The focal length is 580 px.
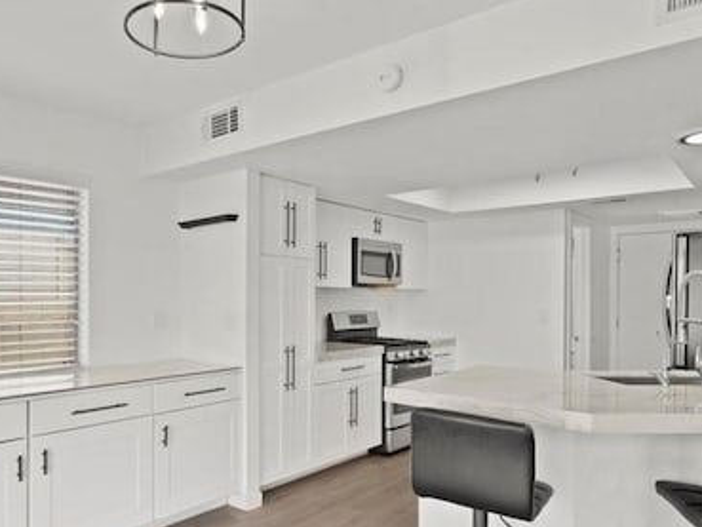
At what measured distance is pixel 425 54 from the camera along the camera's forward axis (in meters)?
2.57

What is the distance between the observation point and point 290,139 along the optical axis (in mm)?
3033

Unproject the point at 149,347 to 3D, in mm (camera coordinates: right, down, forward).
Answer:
(-1391, 578, 3813)

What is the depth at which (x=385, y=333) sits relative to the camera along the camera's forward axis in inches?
250

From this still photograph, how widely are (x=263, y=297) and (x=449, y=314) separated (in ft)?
10.2

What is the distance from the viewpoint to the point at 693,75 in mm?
2385

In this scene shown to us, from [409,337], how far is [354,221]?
1.63 metres

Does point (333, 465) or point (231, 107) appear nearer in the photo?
point (231, 107)

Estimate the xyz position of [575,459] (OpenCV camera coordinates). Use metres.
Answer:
(0.89, 0.80, 2.46)

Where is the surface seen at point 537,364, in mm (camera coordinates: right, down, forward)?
(1765, 1000, 5926)

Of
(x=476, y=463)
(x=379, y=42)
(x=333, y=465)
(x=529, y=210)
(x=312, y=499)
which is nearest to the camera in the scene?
(x=476, y=463)

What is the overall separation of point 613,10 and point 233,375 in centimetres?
267

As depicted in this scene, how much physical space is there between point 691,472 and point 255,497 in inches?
92.7

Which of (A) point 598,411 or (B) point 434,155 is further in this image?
(B) point 434,155

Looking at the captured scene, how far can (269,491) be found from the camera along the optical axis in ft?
12.9

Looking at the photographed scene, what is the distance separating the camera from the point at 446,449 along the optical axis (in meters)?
2.25

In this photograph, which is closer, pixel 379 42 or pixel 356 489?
pixel 379 42

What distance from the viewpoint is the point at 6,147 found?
3104 millimetres

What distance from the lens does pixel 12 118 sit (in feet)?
10.3

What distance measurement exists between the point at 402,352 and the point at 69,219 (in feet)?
9.85

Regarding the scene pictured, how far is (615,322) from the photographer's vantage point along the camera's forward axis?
22.3 feet

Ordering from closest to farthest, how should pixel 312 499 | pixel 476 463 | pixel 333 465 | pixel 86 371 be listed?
pixel 476 463 < pixel 86 371 < pixel 312 499 < pixel 333 465

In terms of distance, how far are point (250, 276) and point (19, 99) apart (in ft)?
5.55
